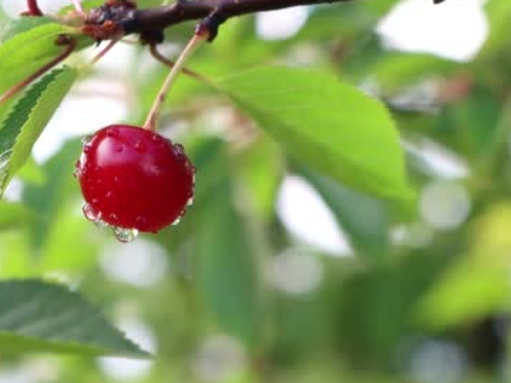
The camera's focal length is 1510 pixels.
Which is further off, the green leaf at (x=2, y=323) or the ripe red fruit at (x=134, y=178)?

green leaf

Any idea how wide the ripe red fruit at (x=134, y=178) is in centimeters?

2.0

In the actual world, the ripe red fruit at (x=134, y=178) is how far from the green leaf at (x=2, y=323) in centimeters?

5.4

